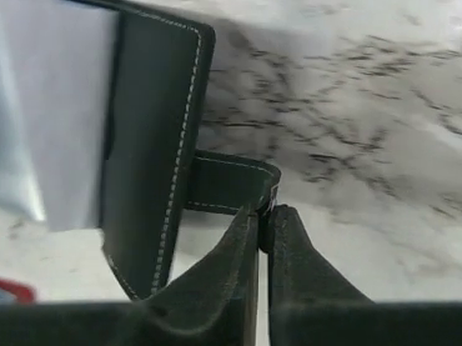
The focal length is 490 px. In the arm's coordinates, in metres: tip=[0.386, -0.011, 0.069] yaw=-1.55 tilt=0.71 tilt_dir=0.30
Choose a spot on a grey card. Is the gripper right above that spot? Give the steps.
Grey card: at (54, 44)
Going straight down, the gripper lands at: (309, 176)
Gap right in the picture ≈ -0.099 m
Gap up in the picture ≈ 0.055 m
Picture right, in the arm's axes = (cos(yaw), sin(yaw)) = (cos(-1.55), sin(-1.55)) = (0.021, -1.000)
Picture up, in the arm's axes = (-sin(yaw), cos(yaw)) = (1.000, 0.021)
Move = gap right × picture right + gap up × picture up = -0.099 × (0.021, -1.000) + 0.055 × (1.000, 0.021) = (0.053, 0.100) m
New position = tip + move = (0.386, -0.011) + (0.053, 0.100) = (0.439, 0.089) m
Distance to move = √(0.053² + 0.100²) = 0.113 m
Lined up (within 0.02 m)? 0.113 ≥ 0.02, so no
